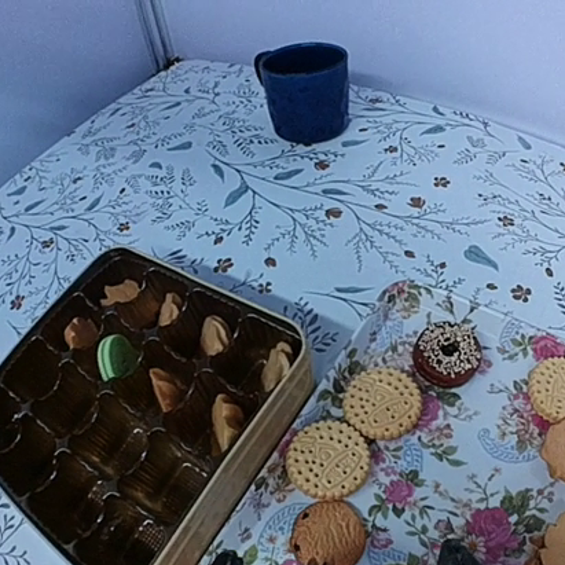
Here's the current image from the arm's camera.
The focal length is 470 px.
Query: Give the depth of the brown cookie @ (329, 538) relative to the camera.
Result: about 24 centimeters
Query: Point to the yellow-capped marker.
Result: I can't tell, because I don't see any yellow-capped marker.
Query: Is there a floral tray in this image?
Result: yes
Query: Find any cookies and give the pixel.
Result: (377, 402)
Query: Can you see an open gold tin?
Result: yes
